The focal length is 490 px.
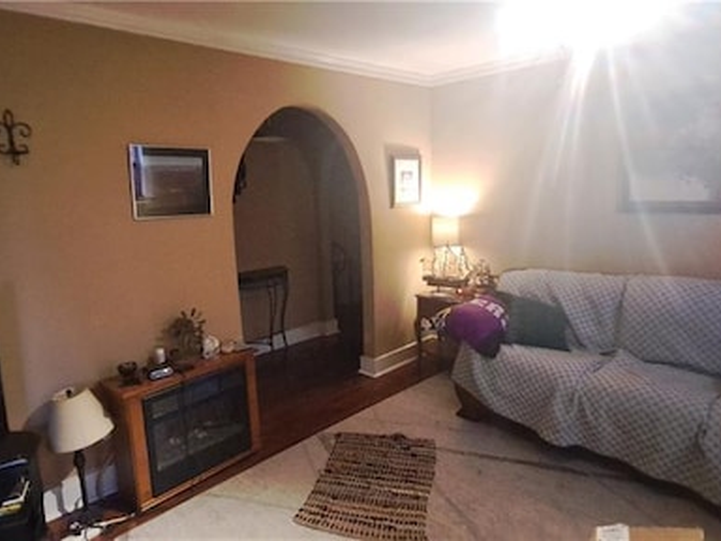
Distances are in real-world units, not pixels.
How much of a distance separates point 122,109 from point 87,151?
0.89 ft

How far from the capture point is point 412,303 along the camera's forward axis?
13.4 feet

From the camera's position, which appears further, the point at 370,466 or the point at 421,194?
the point at 421,194

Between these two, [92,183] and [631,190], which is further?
[631,190]

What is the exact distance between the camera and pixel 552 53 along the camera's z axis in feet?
10.7

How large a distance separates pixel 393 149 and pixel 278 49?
48.4 inches

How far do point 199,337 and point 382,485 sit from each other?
1207 mm

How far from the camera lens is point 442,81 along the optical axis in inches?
153

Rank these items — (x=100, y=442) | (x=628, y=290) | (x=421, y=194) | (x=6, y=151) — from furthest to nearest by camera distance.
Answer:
1. (x=421, y=194)
2. (x=628, y=290)
3. (x=100, y=442)
4. (x=6, y=151)

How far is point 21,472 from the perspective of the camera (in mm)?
1717

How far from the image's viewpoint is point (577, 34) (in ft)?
9.19

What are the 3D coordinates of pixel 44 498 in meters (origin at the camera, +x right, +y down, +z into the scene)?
(-1.41, 1.02, 2.10)

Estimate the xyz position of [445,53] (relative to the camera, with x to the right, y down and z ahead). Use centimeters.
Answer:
(54, -141, 323)

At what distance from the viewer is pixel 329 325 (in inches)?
193

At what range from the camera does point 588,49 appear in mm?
3157

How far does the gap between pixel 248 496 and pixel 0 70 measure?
2.15 meters

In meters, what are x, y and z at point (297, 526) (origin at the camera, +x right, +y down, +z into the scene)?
(-0.28, 1.11, 2.11)

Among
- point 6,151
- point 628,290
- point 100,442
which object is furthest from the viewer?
point 628,290

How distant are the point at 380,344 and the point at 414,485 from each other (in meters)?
1.51

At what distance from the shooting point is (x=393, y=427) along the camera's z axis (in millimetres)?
2957

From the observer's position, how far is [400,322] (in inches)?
157

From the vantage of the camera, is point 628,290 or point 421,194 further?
point 421,194

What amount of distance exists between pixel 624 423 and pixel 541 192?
1.72 metres
